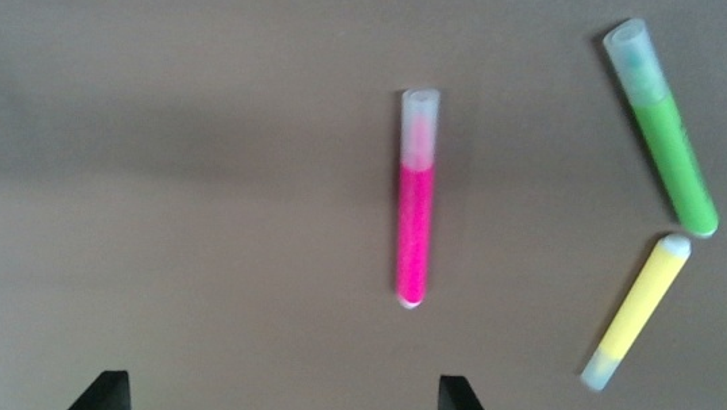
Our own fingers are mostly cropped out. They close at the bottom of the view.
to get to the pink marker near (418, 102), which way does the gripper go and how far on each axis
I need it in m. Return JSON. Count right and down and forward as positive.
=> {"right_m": 0.055, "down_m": -0.103, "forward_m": 0.073}
